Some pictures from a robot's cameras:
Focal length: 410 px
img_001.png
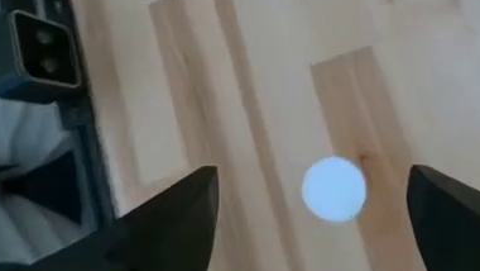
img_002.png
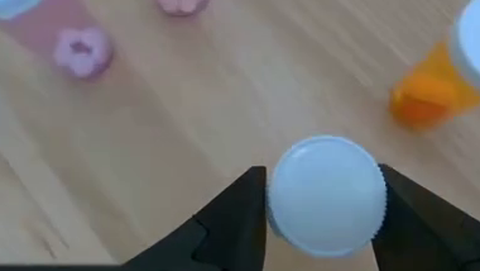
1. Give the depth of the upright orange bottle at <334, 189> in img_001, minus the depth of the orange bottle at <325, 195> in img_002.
8.3 centimetres
